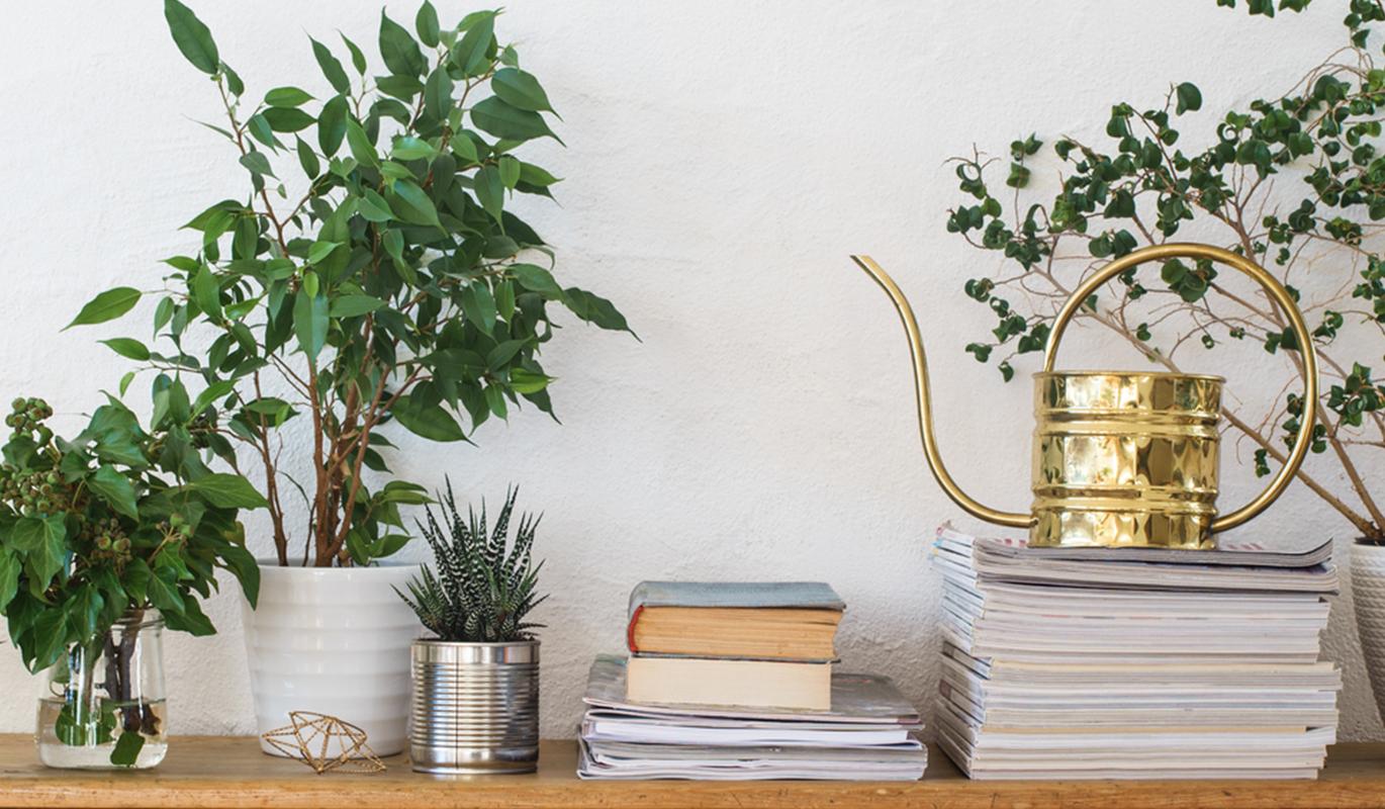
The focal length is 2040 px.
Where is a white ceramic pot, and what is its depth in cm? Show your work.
Location: (333, 648)
Endpoints: (261, 564), (406, 745)
Size in the image = sqrt((406 - 261)^2 + (745 - 564)^2) = 232 px
True size ≈ 15.7 cm
Depth = focal length * true size / size in the image = 2040 * 15.7 / 232 = 138.1 cm
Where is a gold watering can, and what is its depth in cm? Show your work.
Location: (1122, 431)
Endpoints: (918, 427), (1309, 439)
Size in the image = sqrt((1309 - 918)^2 + (439 - 427)^2) = 391 px
True size ≈ 25.3 cm
Depth = focal length * true size / size in the image = 2040 * 25.3 / 391 = 132.0 cm
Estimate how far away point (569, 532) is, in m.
1.51
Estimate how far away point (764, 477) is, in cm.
152.5
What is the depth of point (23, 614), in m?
1.28
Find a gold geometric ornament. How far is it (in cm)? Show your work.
Location: (325, 744)
Endpoints: (270, 730), (384, 762)
Size in the image = sqrt((384 - 270)^2 + (762 - 730)^2) = 118 px
True size ≈ 7.9 cm
Depth = focal length * true size / size in the image = 2040 * 7.9 / 118 = 136.6 cm
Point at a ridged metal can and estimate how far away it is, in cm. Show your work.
Location: (474, 707)
Endpoints: (461, 774), (487, 643)
Size in the image = sqrt((487 - 461)^2 + (774 - 643)^2) = 134 px
True size ≈ 8.5 cm
Depth = focal length * true size / size in the image = 2040 * 8.5 / 134 = 129.4 cm
